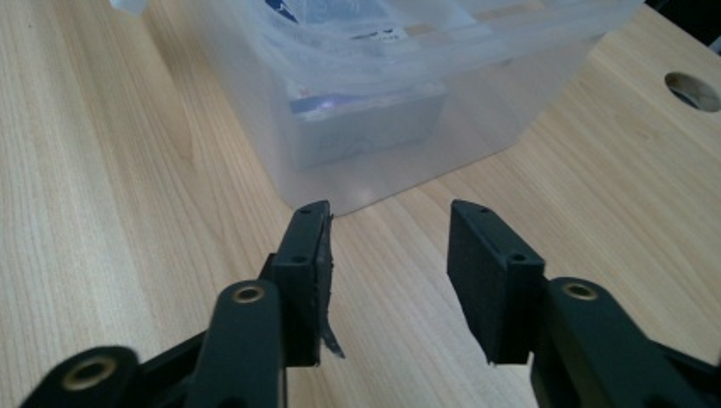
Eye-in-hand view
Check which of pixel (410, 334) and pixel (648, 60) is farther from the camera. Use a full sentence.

As for pixel (410, 334) and pixel (648, 60), the farther away is pixel (648, 60).

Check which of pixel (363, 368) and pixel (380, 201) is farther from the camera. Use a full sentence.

As for pixel (363, 368) and pixel (380, 201), the farther away is pixel (380, 201).

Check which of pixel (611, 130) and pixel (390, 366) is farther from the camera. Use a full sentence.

As for pixel (611, 130) and pixel (390, 366), the farther away is pixel (611, 130).

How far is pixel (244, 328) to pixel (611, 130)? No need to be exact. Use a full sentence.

The direct distance between pixel (244, 328) and pixel (611, 130) works out to 30 cm.

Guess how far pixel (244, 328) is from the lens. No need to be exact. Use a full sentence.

Pixel (244, 328) sits 6 cm from the camera.

